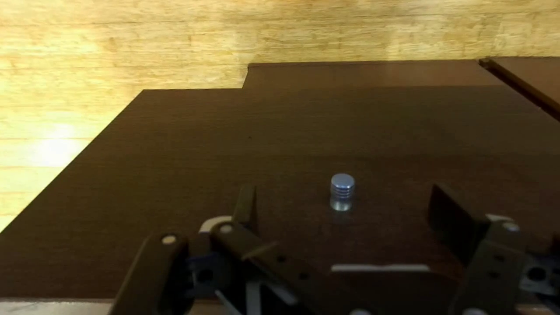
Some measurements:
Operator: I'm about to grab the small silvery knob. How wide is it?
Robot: 0.5 in
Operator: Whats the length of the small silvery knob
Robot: 0.8 in
